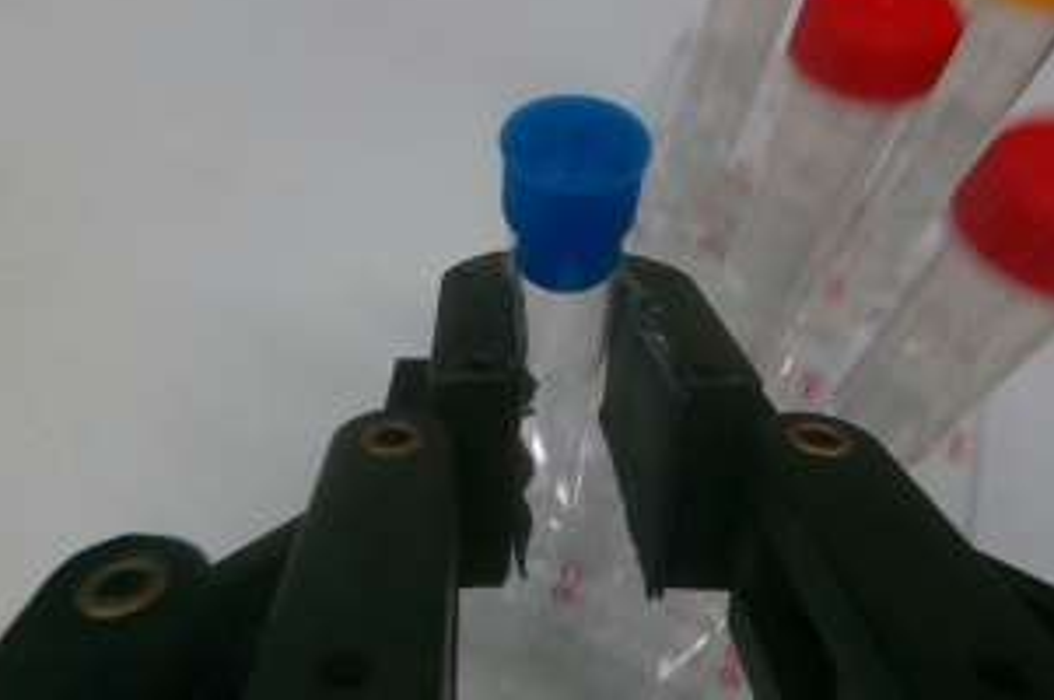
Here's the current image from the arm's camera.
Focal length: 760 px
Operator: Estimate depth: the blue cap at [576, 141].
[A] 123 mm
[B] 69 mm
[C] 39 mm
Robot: [B]
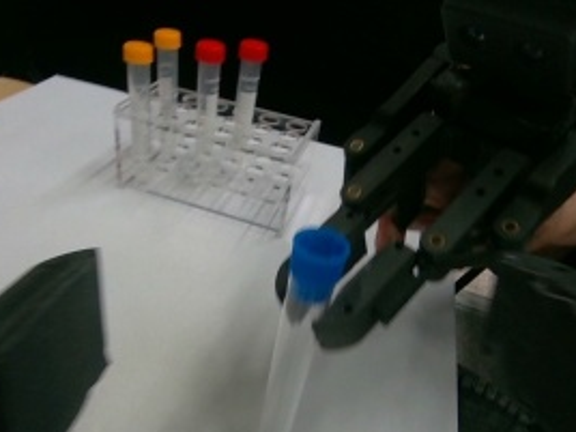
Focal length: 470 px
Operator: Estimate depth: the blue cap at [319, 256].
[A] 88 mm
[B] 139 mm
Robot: [B]
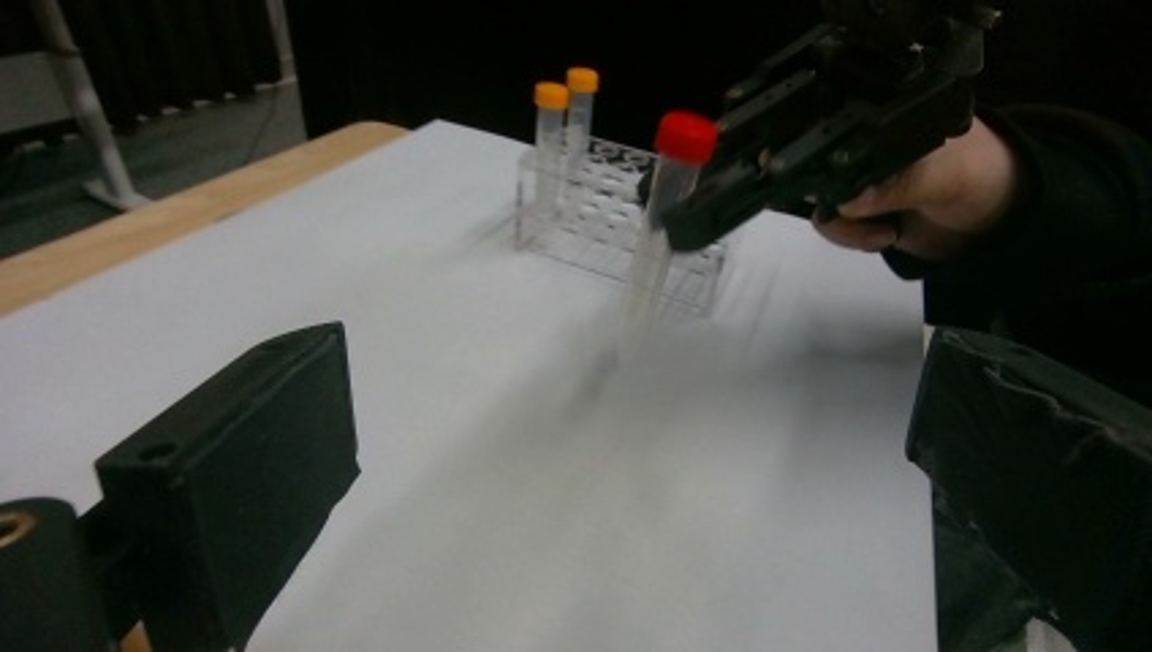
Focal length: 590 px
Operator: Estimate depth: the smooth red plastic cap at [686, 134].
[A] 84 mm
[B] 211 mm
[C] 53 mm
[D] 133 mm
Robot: [B]
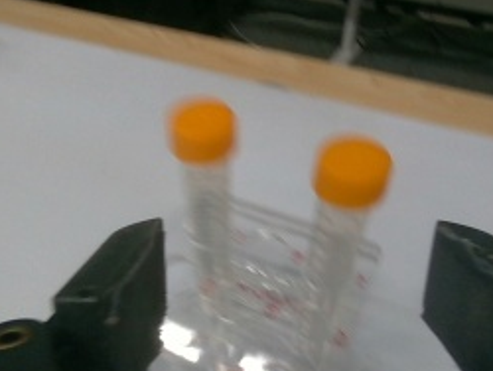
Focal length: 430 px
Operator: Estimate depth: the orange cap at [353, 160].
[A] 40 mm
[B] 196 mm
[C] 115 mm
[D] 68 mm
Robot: [C]
